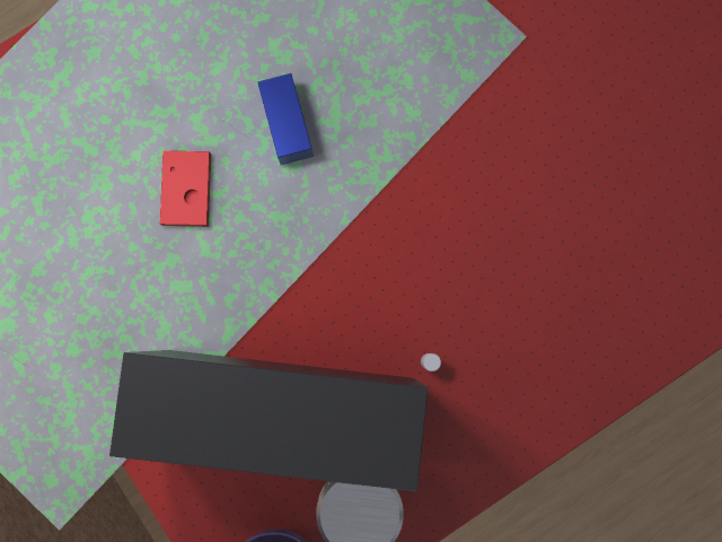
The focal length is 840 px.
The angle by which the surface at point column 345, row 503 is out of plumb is 90°.
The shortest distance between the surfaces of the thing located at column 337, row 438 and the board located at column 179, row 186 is 127mm.
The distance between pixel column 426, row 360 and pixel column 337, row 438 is 178mm.
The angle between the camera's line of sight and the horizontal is 85°.
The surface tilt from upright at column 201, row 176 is 90°.
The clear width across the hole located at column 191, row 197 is 17mm.
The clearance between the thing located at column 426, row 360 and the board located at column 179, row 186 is 258mm.
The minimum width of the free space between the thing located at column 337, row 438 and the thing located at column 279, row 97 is 202mm.
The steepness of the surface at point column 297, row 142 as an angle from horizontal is 0°.
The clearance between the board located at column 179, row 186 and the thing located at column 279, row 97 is 67mm.
